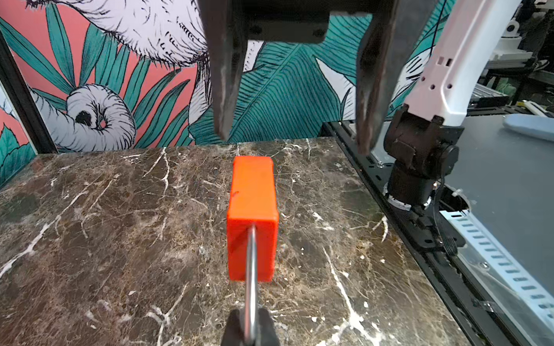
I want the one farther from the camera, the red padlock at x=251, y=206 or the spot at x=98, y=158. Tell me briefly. Farther: the spot at x=98, y=158
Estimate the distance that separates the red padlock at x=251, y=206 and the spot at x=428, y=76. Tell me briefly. It comes to 0.355 meters.
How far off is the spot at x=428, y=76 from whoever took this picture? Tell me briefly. Its depth is about 0.364 meters.
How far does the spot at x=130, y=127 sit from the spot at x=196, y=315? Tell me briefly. They're about 0.516 meters apart.
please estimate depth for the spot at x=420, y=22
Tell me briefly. About 0.113 meters.
